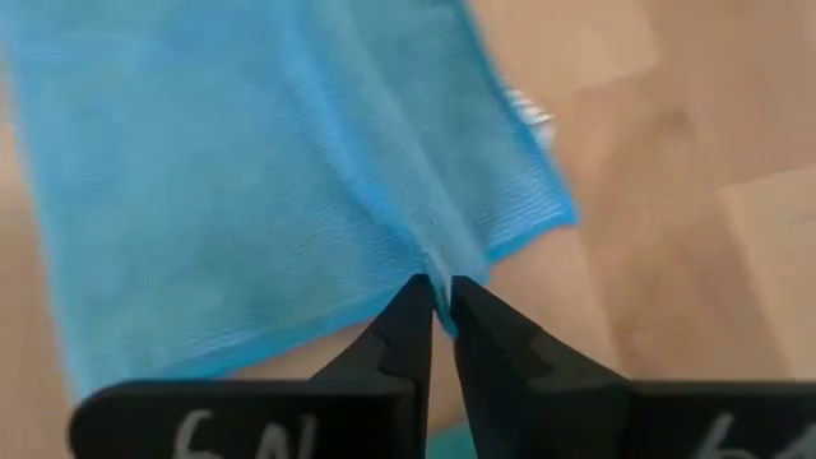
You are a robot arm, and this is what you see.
Which way and how far, horizontally and vertically, to line the fingers up with the light blue cloth at pixel (284, 157)? Reply in plain English.
Answer:
5.8 cm left and 2.5 cm up to line up with the light blue cloth at pixel (284, 157).
